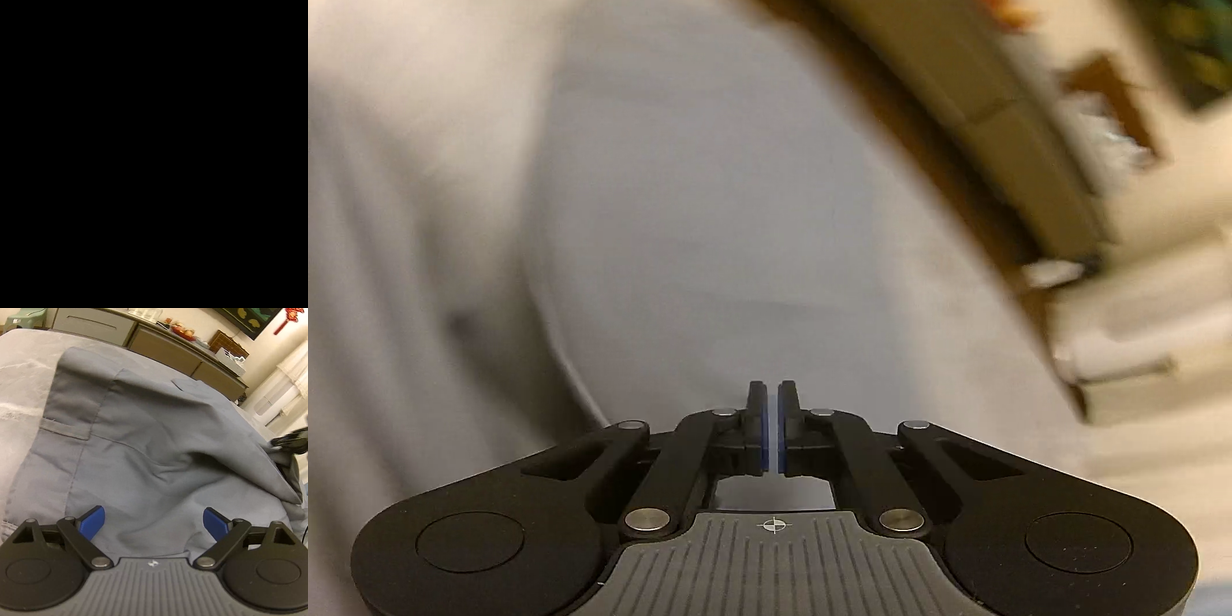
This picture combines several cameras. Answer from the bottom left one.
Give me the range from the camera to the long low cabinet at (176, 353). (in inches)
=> 45.5 in.
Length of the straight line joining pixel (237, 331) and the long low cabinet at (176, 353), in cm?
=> 79.3 cm.
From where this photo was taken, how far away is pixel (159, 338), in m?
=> 1.044 m.
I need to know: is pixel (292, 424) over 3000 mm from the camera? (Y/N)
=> N.
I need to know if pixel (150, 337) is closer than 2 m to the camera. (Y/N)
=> Y.
